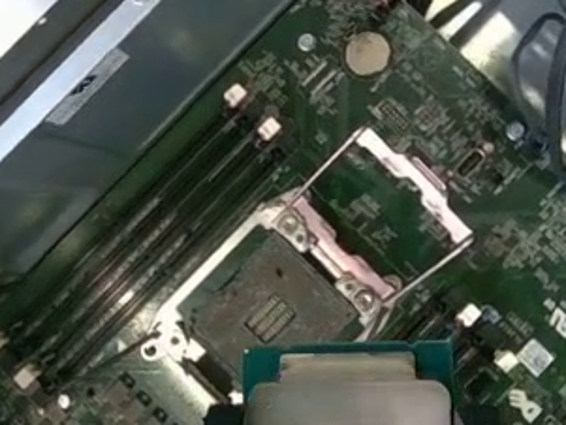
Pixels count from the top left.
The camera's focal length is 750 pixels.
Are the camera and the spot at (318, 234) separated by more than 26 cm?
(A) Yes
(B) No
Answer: A
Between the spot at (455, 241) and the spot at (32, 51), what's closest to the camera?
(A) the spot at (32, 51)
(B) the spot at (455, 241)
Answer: A
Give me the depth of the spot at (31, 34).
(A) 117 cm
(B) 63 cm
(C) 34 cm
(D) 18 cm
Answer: D
